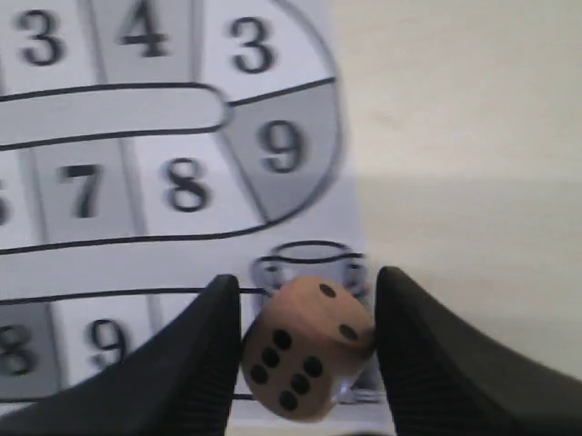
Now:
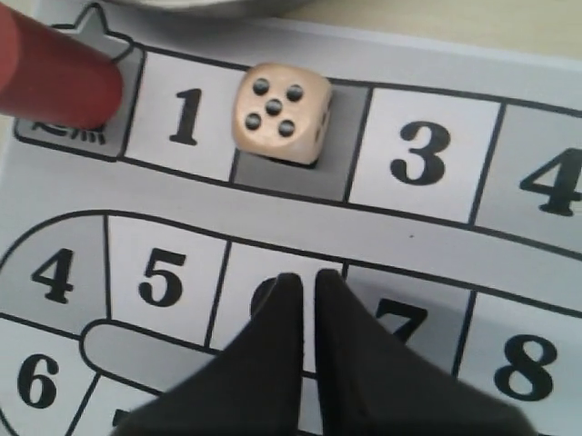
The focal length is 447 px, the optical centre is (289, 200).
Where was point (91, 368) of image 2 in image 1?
out of view
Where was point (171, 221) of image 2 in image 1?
out of view
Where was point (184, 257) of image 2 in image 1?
out of view
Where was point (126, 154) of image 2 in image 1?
out of view
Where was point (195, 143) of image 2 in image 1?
out of view
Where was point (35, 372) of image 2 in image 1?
out of view
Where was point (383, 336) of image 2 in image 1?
on the gripper
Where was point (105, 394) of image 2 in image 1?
out of view
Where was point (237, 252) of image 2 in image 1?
out of view
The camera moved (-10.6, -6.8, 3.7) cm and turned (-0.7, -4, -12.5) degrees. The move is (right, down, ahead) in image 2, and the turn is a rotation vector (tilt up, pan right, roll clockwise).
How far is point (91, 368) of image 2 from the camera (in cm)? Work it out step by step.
Match in image 1: out of view, so can't triangulate
Estimated depth: about 18.7 cm
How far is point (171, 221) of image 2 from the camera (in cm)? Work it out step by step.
Match in image 1: out of view, so can't triangulate
Estimated depth: about 18.0 cm
